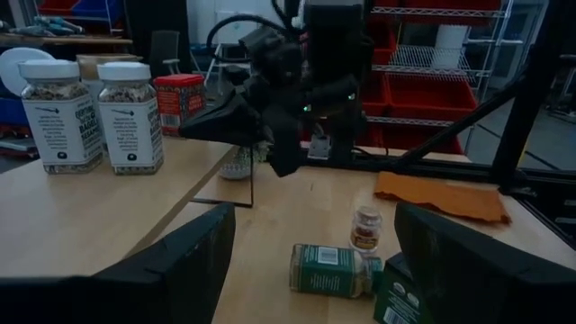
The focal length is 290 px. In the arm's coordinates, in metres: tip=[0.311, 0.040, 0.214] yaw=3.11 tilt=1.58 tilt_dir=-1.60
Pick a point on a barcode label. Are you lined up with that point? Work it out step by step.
Barcode label: at (327, 252)
Spot straight below the gripper: below the picture
Offset right in the picture ≈ 0.043 m
Offset up in the picture ≈ 0.202 m
Picture right, in the arm's axes = (cos(yaw), sin(yaw)) = (cos(3.11), sin(3.11)) = (-1.000, 0.032)
Picture up, in the arm's axes = (-sin(yaw), cos(yaw)) = (-0.032, -1.000)
Move = offset right × picture right + offset up × picture up = 0.043 × (-1.000, 0.032) + 0.202 × (-0.032, -1.000) = (-0.049, -0.201) m
New position = tip + move = (0.311, 0.040) + (-0.049, -0.201) = (0.262, -0.161) m
Length of the move = √((-0.049)² + (-0.201)²) = 0.207 m
Lined up (within 0.02 m)? 0.207 ≥ 0.02, so no
